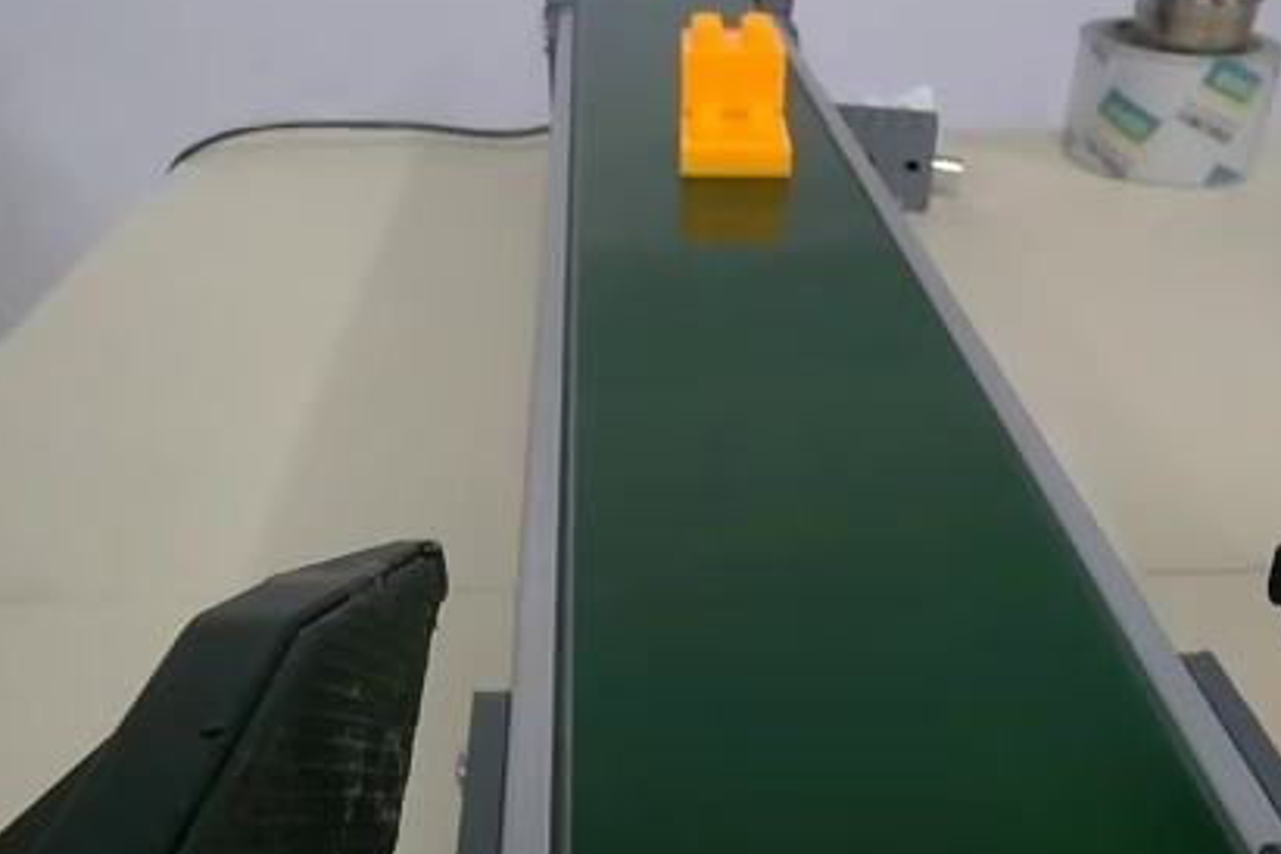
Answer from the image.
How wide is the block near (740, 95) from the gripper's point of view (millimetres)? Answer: about 29 mm
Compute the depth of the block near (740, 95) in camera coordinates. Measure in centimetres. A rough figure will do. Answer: about 34 cm
